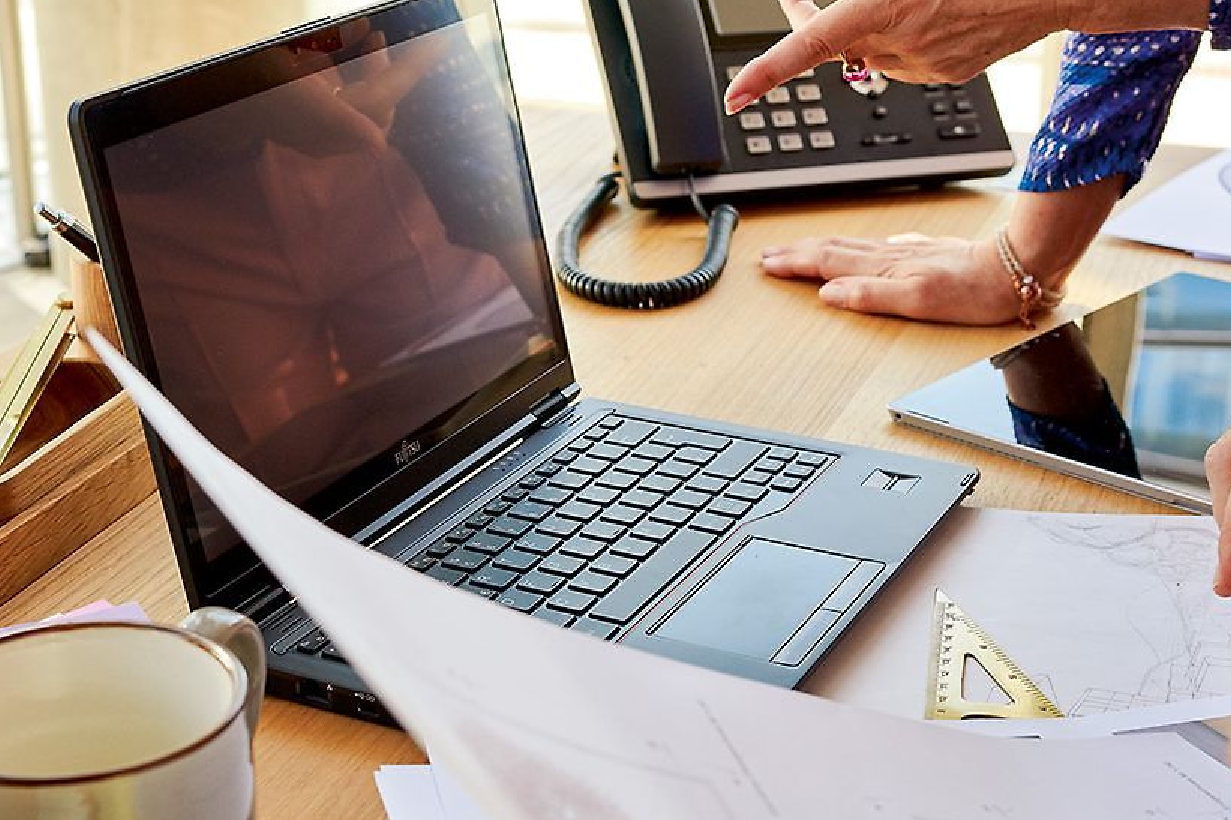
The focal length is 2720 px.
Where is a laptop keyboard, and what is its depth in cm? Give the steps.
Pixel: (608, 522)
Endpoints: (293, 648), (828, 453)
Size in pixels = √((828 − 293)² + (648 − 453)²) = 569 px
Physical size ≈ 21.4 cm
Distance from the camera = focal length × physical size ÷ size in pixels = 2720 × 21.4 ÷ 569 = 102.3 cm
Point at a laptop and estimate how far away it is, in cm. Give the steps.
Pixel: (446, 365)
Endpoints: (90, 99), (822, 657)
Size in pixels = √((822 − 90)² + (657 − 99)²) = 920 px
Physical size ≈ 33.8 cm
Distance from the camera = focal length × physical size ÷ size in pixels = 2720 × 33.8 ÷ 920 = 99.9 cm
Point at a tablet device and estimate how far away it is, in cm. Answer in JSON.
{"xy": [1159, 383], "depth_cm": 116.7}
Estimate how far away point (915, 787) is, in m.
0.789
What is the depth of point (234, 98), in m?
0.954
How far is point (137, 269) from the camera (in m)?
0.904
